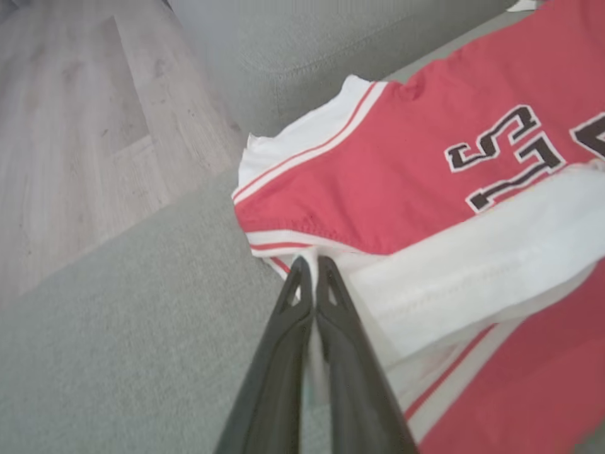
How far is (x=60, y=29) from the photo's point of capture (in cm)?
178.1

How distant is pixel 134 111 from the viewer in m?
1.076

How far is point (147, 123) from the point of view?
1.015 meters

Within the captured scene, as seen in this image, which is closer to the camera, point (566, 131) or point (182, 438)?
point (182, 438)

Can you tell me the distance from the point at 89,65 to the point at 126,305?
1.614 meters

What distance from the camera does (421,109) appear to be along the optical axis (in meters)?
0.234

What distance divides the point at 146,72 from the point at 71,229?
0.704 m

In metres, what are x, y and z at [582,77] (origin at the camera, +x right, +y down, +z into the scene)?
(0.192, -0.103, 0.200)

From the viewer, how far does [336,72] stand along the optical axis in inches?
15.36

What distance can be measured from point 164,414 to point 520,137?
0.873ft

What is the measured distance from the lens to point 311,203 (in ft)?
0.668

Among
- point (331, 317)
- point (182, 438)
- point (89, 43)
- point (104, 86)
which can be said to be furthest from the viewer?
point (89, 43)

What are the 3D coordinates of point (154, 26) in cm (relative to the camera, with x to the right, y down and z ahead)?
(-67.3, -91.0, 142.2)

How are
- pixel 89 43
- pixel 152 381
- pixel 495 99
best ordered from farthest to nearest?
pixel 89 43, pixel 495 99, pixel 152 381

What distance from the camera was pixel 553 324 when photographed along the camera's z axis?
0.131 m

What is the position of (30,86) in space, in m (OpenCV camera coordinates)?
(-1.268, -0.656, 1.438)

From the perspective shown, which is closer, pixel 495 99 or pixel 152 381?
pixel 152 381

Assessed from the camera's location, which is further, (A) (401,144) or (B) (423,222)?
(A) (401,144)

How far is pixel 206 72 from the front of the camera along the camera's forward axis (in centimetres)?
109.2

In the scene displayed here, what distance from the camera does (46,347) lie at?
0.723ft

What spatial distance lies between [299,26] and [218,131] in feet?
1.844

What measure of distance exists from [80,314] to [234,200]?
0.143 meters

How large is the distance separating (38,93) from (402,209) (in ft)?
5.960
